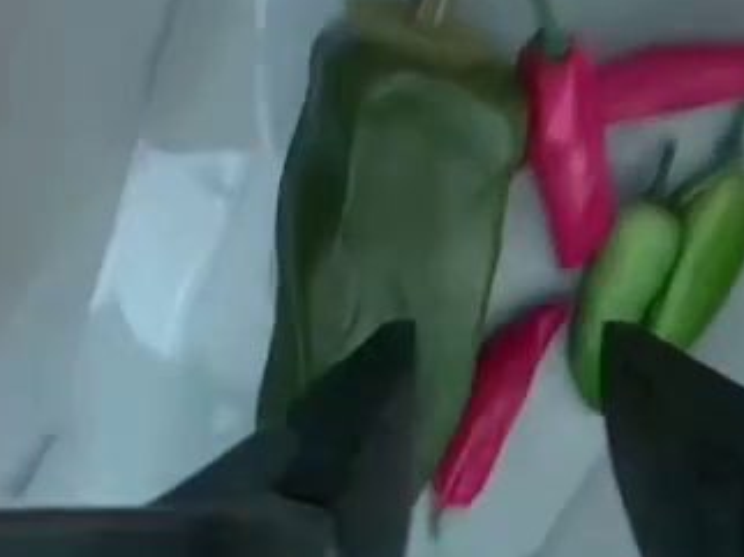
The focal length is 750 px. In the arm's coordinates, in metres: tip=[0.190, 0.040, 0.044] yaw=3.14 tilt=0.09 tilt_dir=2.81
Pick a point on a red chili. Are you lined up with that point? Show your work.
Red chili: at (564, 156)
Where the gripper would land: (488, 287)
Error right in the picture ≈ 0.015 m
Error up in the picture ≈ 0.020 m
Picture right, in the arm's axes = (cos(yaw), sin(yaw)) = (cos(3.14), sin(3.14)) = (-1.000, 0.002)
Picture up, in the arm's axes = (-sin(yaw), cos(yaw)) = (-0.002, -1.000)
Move = error right × picture right + error up × picture up = 0.015 × (-1.000, 0.002) + 0.020 × (-0.002, -1.000) = (-0.015, -0.020) m
Goal = tip + move = (0.190, 0.040) + (-0.015, -0.020) = (0.175, 0.020) m
Length of the move = √((-0.015)² + (-0.020)²) = 0.025 m
Lined up (within 0.02 m)? 0.025 ≥ 0.02, so no
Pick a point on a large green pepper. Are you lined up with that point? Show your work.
Large green pepper: at (405, 144)
Where the gripper would land: (488, 287)
Error right in the picture ≈ -0.014 m
Error up in the picture ≈ 0.027 m
Picture right, in the arm's axes = (cos(yaw), sin(yaw)) = (cos(3.14), sin(3.14)) = (-1.000, 0.002)
Picture up, in the arm's axes = (-sin(yaw), cos(yaw)) = (-0.002, -1.000)
Move = error right × picture right + error up × picture up = -0.014 × (-1.000, 0.002) + 0.027 × (-0.002, -1.000) = (0.014, -0.027) m
Goal = tip + move = (0.190, 0.040) + (0.014, -0.027) = (0.204, 0.013) m
Length of the move = √(0.014² + (-0.027)²) = 0.030 m
Lined up (within 0.02 m)? 0.030 ≥ 0.02, so no
